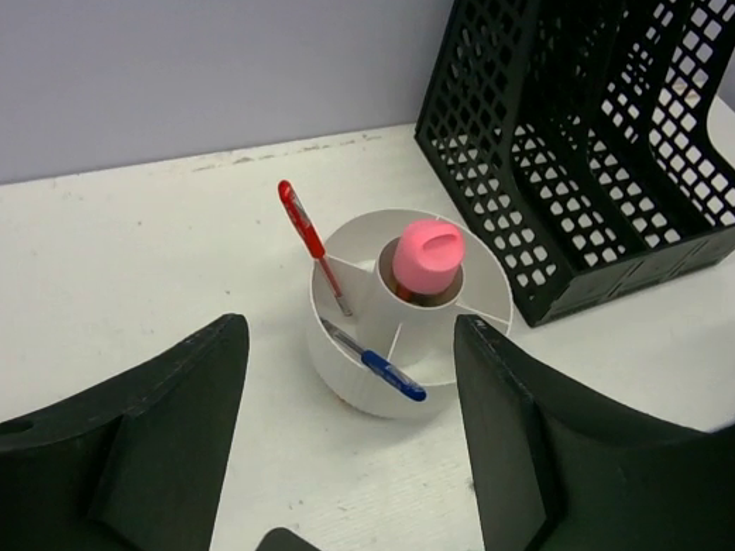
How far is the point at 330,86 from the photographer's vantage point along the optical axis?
54.5cm

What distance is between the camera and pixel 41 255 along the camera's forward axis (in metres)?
0.46

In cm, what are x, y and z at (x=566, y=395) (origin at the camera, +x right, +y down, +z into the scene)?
(3.2, 1.9, 8.9)

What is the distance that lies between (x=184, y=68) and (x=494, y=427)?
0.46 metres

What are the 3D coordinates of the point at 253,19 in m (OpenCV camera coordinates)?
(-0.096, -0.215, 0.456)

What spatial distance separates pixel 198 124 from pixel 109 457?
0.50m

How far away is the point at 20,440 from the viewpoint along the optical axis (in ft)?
0.22

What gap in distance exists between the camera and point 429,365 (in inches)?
17.03

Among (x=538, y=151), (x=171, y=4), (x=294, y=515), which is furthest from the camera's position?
(x=538, y=151)

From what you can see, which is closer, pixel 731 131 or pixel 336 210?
pixel 336 210

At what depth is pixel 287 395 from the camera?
432mm

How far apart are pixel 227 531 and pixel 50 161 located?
1.182 ft

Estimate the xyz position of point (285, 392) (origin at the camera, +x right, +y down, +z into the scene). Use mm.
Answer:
(-64, 92, 434)

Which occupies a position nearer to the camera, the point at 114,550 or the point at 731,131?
the point at 114,550

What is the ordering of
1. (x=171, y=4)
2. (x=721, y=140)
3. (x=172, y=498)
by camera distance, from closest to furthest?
(x=172, y=498) < (x=171, y=4) < (x=721, y=140)

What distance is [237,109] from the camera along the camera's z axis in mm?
525

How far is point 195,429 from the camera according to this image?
109 mm

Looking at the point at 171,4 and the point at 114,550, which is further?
the point at 171,4

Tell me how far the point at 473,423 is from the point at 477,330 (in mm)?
21

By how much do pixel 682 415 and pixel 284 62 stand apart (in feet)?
1.56

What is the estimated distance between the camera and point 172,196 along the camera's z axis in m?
0.52

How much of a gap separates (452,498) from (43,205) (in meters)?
0.43

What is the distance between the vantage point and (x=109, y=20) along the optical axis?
16.25 inches
